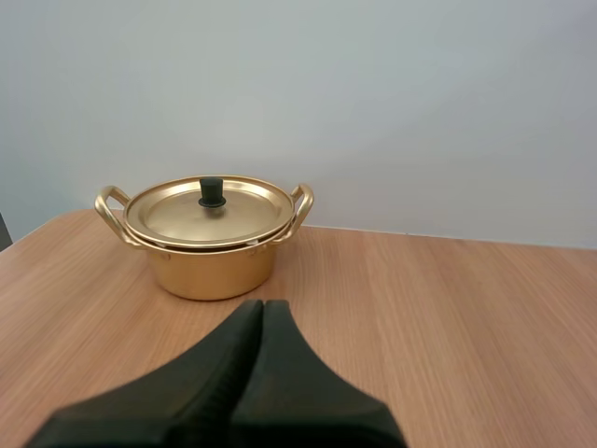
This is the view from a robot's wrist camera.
I'd like the distance from the camera to the small black knob at x=211, y=191. -> 35.2 centimeters
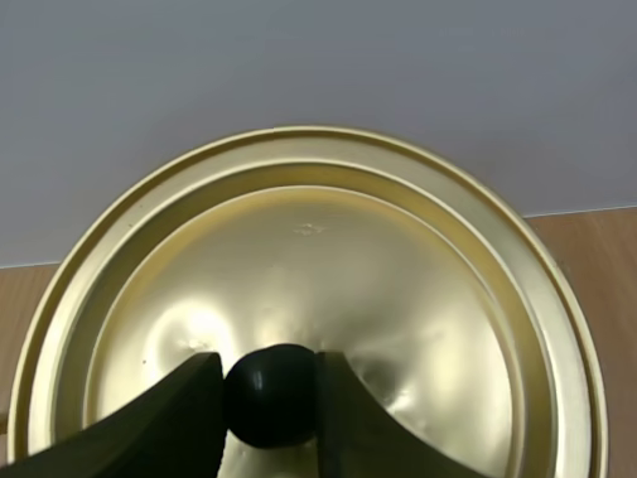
I'd like the distance from the camera to the gold lid at x=327, y=251. -> 15.0 centimeters
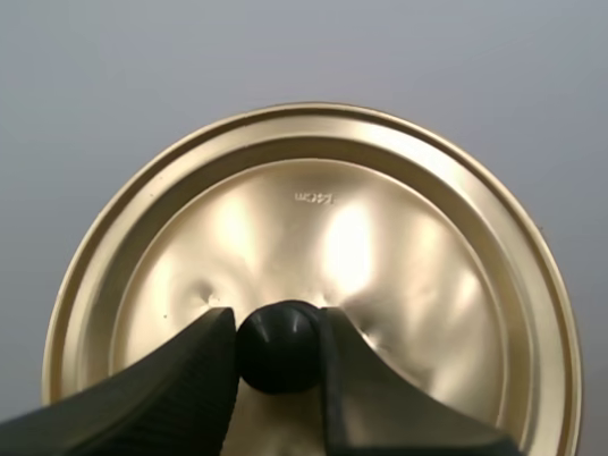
I'd like the distance from the camera to point x=575, y=208. -> 36.9 centimeters
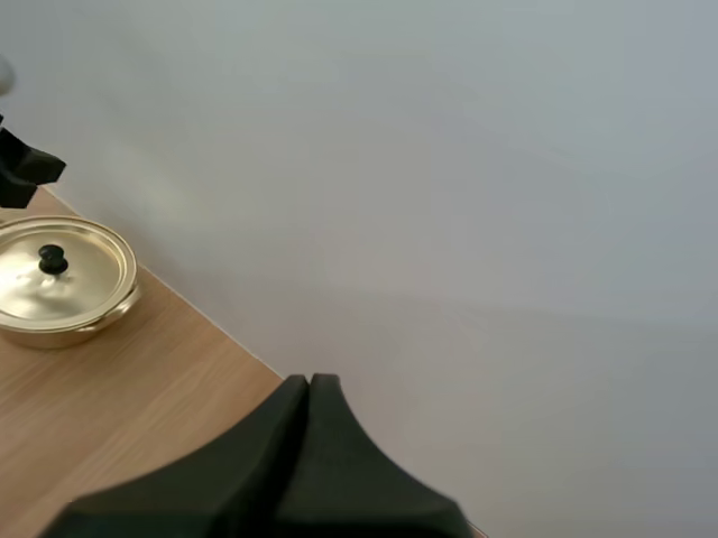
I'd like the distance from the camera to the pot at x=62, y=281. -> 48.6 centimeters
